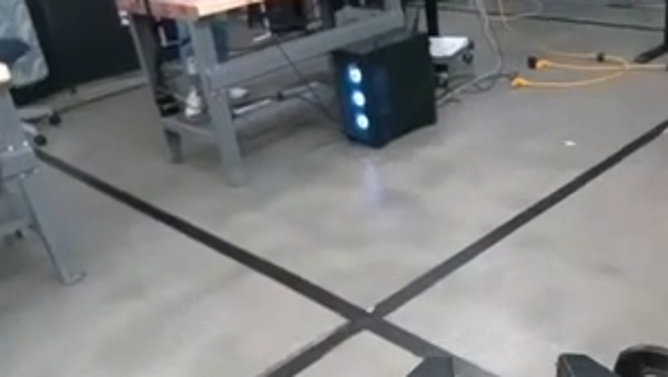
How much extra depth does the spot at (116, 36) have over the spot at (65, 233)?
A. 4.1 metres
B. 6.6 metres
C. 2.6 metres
C
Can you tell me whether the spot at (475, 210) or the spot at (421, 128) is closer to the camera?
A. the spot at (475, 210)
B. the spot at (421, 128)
A
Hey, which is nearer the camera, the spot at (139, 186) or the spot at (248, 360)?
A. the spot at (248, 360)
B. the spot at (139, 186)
A
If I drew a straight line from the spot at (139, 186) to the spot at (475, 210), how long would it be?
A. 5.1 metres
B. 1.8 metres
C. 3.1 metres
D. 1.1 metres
B
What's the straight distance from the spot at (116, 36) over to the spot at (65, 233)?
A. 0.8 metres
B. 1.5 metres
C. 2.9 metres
C
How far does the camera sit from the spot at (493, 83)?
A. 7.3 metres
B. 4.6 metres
B
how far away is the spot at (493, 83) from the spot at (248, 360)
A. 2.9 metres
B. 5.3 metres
A
